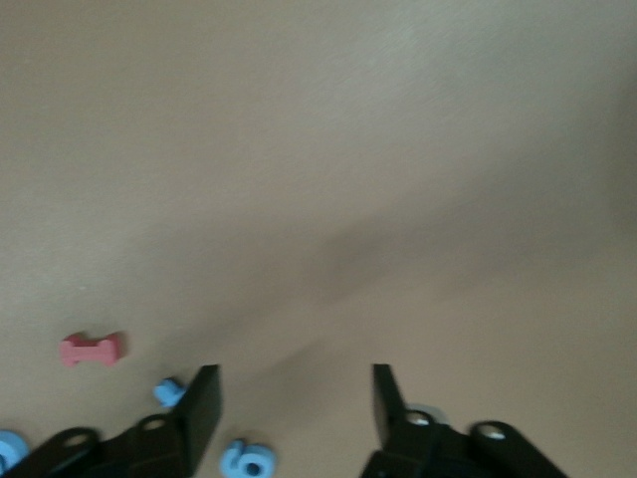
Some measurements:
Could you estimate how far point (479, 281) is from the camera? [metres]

Roughly 0.235m.

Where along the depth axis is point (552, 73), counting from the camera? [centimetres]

Roughly 21.5cm.

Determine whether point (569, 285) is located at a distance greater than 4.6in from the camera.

Yes.

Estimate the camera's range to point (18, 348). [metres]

Roughly 0.231m.

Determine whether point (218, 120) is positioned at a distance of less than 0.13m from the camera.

No.

